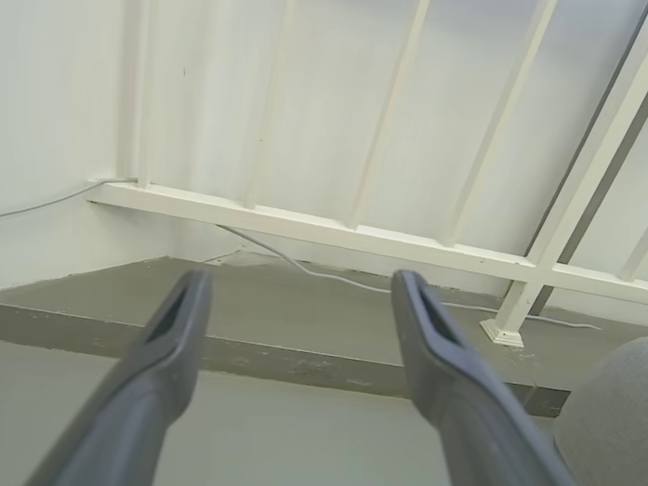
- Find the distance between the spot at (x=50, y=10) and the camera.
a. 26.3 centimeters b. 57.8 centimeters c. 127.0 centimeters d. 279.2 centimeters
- b
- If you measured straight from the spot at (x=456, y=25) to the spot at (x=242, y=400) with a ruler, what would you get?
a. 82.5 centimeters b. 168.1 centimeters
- a
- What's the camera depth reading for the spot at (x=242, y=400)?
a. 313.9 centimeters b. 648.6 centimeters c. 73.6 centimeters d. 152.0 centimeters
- c
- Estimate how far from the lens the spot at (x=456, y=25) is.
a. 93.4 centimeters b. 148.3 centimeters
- a
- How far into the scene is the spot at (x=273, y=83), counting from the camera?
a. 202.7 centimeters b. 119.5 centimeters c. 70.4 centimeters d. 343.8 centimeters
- c
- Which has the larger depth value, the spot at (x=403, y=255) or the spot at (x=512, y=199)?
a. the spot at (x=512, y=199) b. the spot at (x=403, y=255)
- a
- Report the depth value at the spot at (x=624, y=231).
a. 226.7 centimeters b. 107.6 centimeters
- b
